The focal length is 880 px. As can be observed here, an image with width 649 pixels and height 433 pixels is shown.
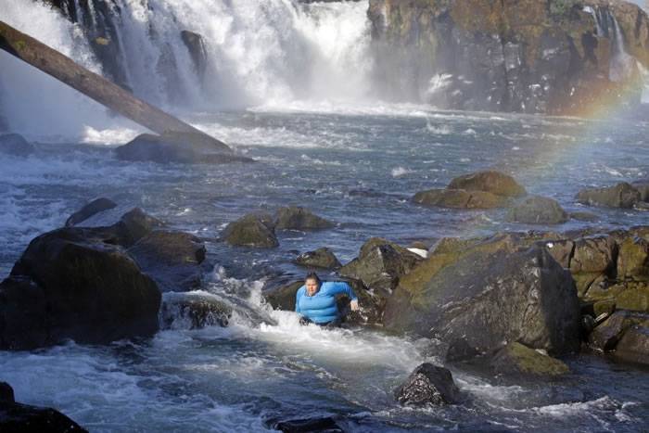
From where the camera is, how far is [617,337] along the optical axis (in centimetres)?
1213

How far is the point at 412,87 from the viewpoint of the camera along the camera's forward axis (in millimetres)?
58875

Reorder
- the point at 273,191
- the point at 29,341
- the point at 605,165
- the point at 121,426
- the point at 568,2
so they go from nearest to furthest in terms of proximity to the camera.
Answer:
the point at 121,426 → the point at 29,341 → the point at 273,191 → the point at 605,165 → the point at 568,2

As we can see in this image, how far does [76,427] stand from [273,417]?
2.58 metres

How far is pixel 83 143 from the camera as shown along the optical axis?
28734 millimetres

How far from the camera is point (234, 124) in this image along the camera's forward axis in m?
37.9

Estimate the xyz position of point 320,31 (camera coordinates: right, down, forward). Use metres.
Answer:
(-0.28, -12.47, 59.69)

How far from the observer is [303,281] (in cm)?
1371

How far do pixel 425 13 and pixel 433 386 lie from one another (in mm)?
49268

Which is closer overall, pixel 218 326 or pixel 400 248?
pixel 218 326

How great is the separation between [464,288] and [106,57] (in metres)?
28.6

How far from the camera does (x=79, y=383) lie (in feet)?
32.8

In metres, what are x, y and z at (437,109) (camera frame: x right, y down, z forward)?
(6.99, -6.61, 54.78)

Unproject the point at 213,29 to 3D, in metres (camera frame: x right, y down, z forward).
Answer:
(-6.44, -10.89, 51.34)

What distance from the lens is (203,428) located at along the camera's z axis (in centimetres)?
912

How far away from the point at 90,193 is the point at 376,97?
4115 cm

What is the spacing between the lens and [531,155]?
109ft

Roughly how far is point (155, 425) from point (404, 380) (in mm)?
3000

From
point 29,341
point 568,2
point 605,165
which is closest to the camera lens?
point 29,341

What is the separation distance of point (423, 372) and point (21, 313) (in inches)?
199

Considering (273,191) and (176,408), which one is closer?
(176,408)

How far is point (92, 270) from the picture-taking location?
11.6 metres

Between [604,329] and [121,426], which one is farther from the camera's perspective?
[604,329]
